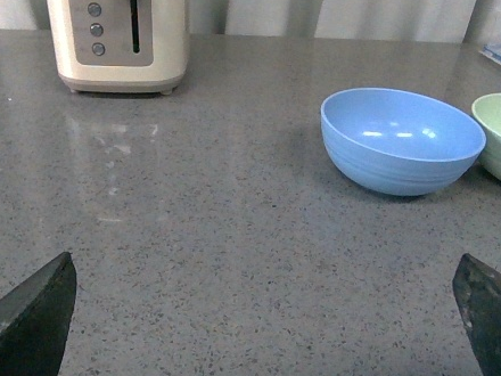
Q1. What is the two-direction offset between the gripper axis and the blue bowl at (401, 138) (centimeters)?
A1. Right by 17.0 centimeters and down by 12.1 centimeters

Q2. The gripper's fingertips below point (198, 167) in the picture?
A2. Yes

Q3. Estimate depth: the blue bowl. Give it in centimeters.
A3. 44.2 centimeters

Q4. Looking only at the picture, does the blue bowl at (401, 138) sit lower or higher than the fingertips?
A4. Higher

